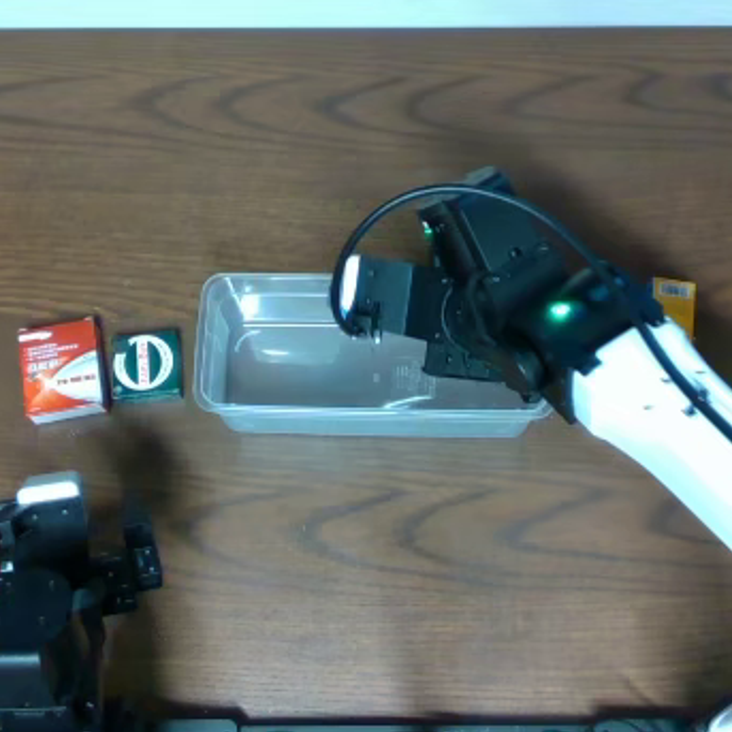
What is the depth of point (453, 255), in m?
0.615
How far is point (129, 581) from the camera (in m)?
0.730
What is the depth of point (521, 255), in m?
0.595
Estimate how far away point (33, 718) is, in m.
0.608
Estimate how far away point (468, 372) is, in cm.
73.0
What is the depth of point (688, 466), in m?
0.491
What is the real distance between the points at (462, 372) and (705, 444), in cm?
26.4
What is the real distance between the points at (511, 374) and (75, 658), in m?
0.328
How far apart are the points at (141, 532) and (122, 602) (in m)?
0.058
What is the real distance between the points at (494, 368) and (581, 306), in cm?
18.9
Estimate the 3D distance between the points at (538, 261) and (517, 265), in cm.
1.4
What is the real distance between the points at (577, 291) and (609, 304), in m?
0.020
